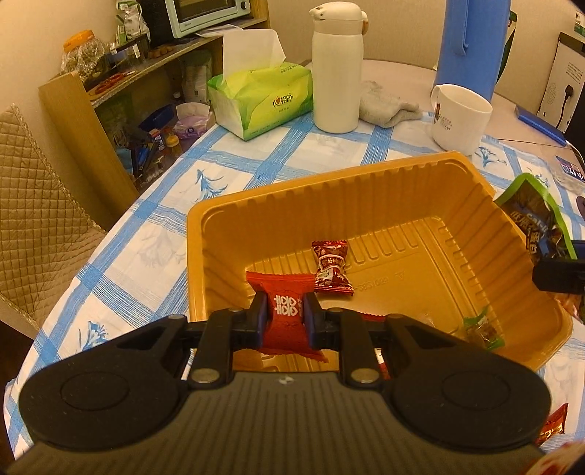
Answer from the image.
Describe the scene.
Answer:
A black gripper holds a red wrapped item over a tan bin with a few other small wrapped items inside. The bin sits on a table with a blue and white patterned cloth. Behind it are a green and white tissue pack, a white flask, a mug and a tall blue container.
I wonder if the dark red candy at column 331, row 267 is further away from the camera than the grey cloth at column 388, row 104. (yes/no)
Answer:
no
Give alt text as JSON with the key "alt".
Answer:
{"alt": "A black gripper holding a red packet above a tan bin on a patterned tablecloth"}
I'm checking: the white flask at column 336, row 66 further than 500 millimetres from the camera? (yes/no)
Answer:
no
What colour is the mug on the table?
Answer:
The mug is white.
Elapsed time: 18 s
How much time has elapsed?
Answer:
18 seconds
